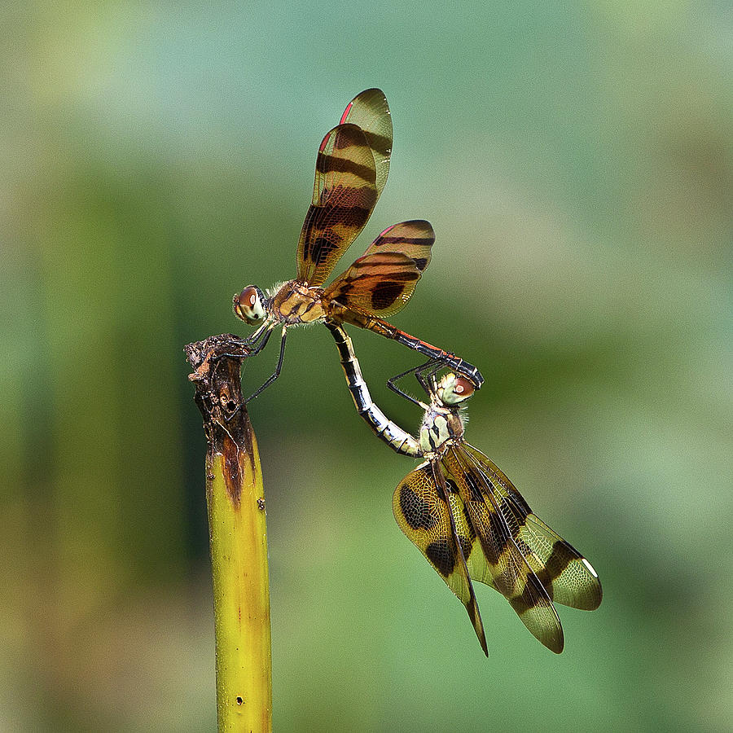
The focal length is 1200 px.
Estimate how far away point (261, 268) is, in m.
0.212
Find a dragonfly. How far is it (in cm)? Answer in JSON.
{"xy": [473, 509], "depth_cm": 16.3}
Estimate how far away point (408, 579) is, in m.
0.199
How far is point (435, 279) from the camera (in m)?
0.210
